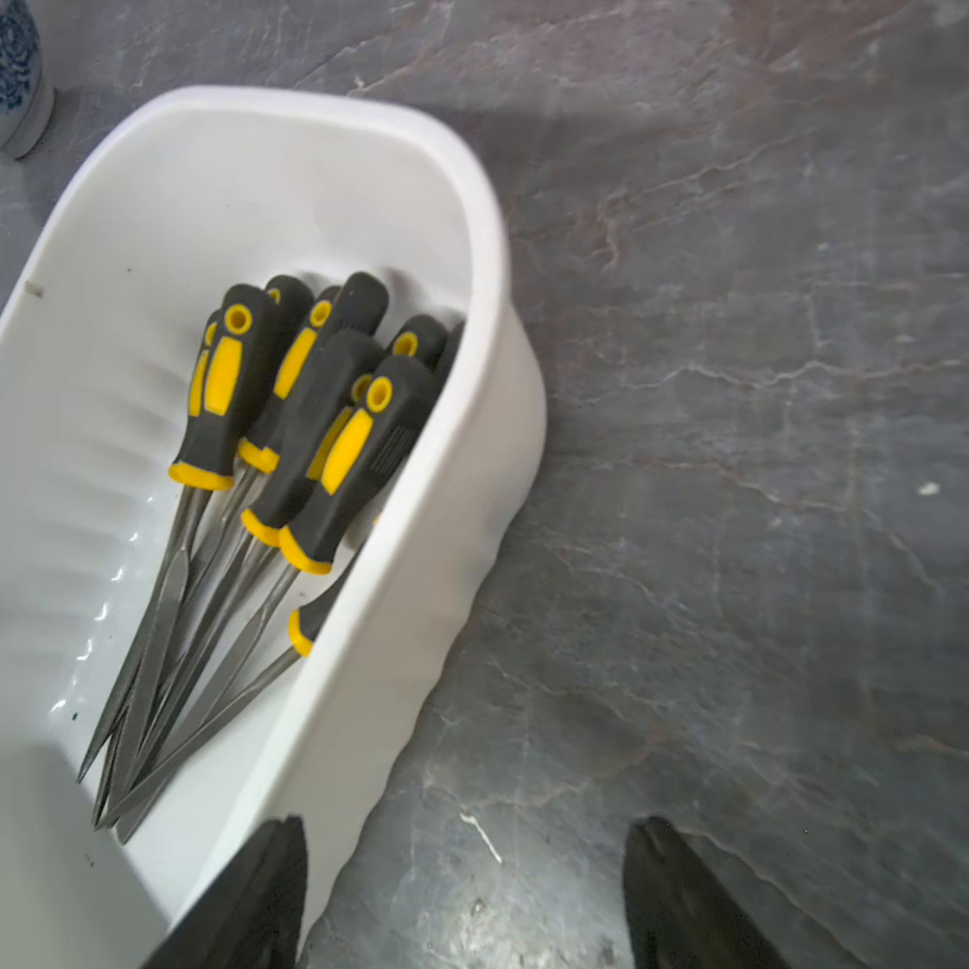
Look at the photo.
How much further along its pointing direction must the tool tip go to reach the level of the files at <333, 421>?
Something like 80 millimeters.
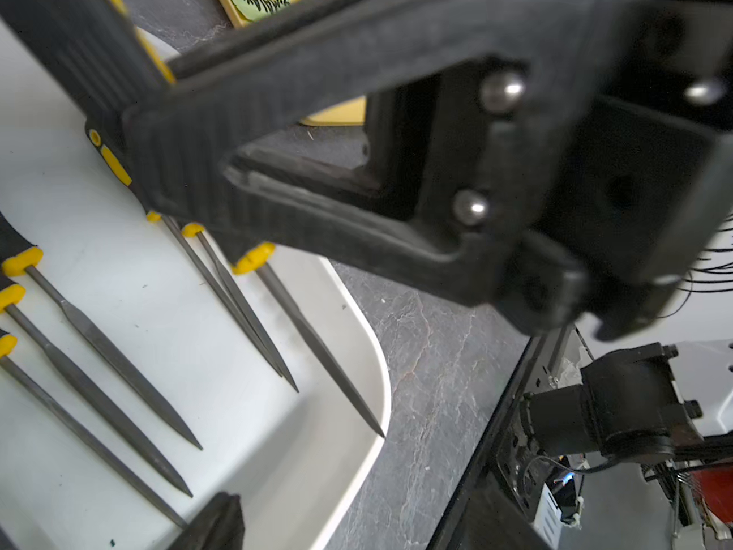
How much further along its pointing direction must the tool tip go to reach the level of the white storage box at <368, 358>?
Something like 118 millimeters.
